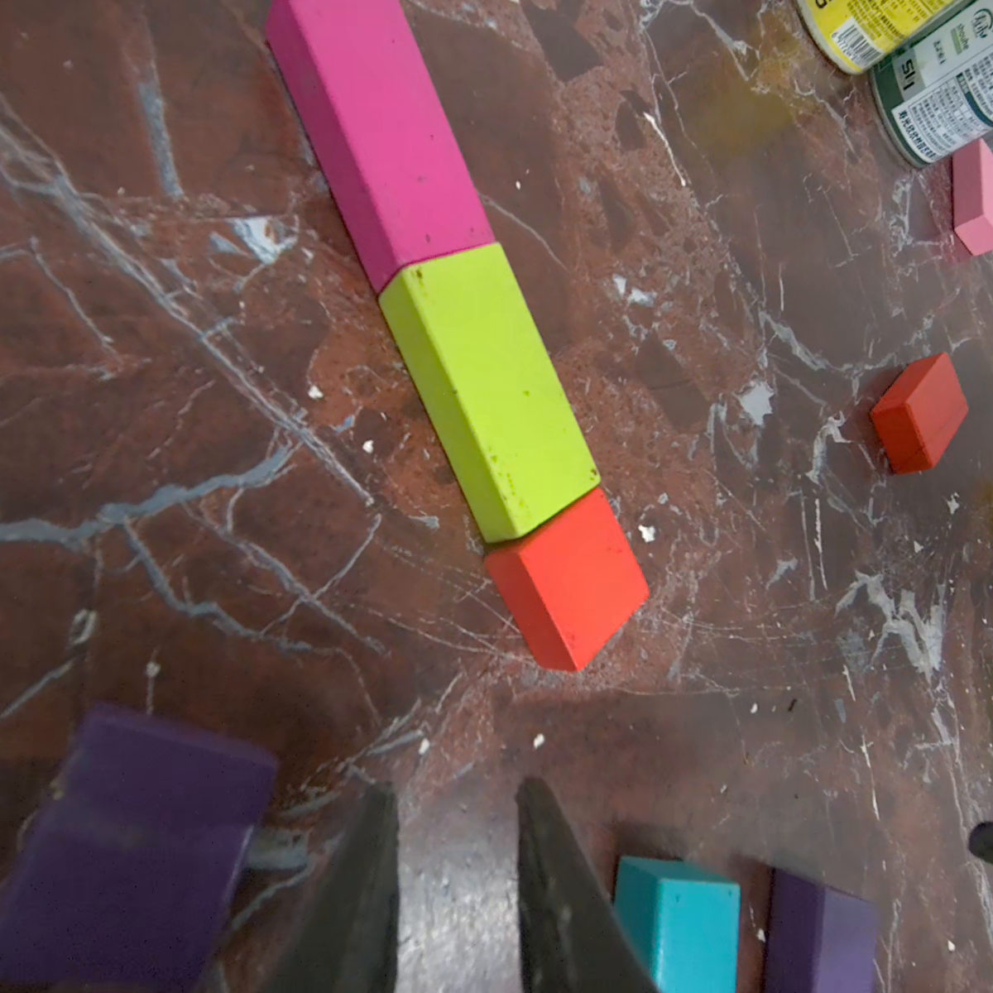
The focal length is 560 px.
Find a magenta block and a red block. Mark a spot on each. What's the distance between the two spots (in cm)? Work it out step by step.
Magenta block: pixel (350, 59), depth ≈ 11.8 cm
Red block: pixel (565, 573), depth ≈ 12.6 cm
Offset in the image plane ≈ 11.4 cm
Depth offset = 12.6 - 11.8 = 0.8 cm
Distance = √(offset in the image plane² + depth offset²) = √(11.4² + 0.8²) = 11.4 cm
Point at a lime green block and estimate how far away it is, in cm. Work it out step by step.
Location: (455, 308)
Edges: (433, 260), (547, 520)
Apparent span = √((547 - 433)² + (520 - 260)²) = 284 px
Real span ≈ 5.9 cm
Depth = focal length · real span / apparent span = 560 · 5.9 / 284 = 11.6 cm
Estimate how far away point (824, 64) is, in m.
0.28
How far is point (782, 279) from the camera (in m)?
0.22
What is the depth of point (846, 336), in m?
0.24
